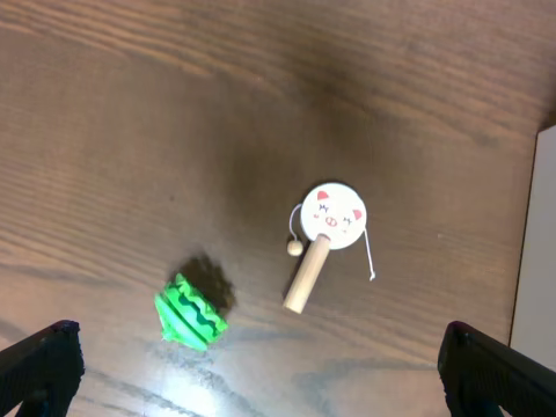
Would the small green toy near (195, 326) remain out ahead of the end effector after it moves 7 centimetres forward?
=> Yes
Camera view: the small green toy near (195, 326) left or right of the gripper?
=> left
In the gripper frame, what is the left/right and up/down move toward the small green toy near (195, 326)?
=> 3.8 centimetres left; 10.0 centimetres down
